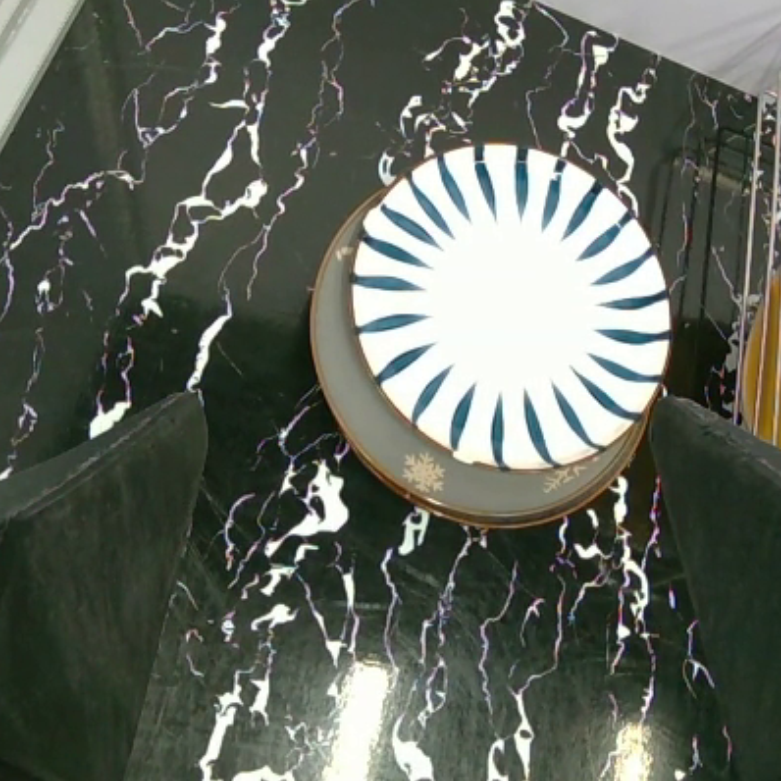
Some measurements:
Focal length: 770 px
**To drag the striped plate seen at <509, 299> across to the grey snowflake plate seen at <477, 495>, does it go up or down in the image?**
down

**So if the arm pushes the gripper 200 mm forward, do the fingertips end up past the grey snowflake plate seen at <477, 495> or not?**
yes

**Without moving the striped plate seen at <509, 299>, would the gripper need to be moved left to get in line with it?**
no

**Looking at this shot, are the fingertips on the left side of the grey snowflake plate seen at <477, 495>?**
yes

